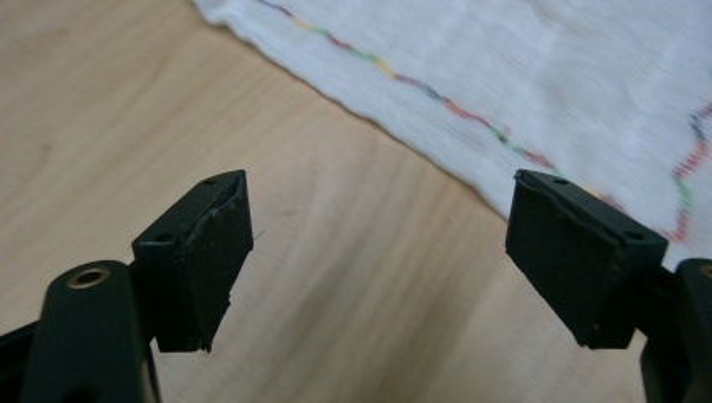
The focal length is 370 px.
Seen from the camera, pixel (407, 242) lies at a depth of 134 mm.
The z-distance from the camera to pixel (165, 338) is 72 mm.
The distance between the lens and pixel (506, 62) is 170 mm.
